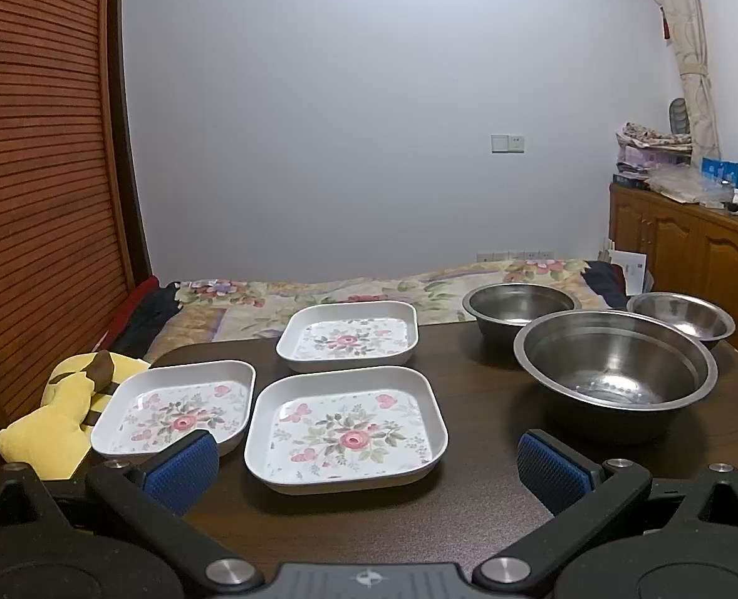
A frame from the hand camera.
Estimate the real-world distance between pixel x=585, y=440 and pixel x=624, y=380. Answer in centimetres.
Approximately 10.3 centimetres
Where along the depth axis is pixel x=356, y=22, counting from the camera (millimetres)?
Approximately 1936 millimetres
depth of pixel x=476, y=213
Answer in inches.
Approximately 88.8 inches
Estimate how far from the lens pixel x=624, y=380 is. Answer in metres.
Approximately 0.391 metres
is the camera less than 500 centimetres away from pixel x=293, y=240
Yep
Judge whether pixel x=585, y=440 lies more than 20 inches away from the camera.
Nope
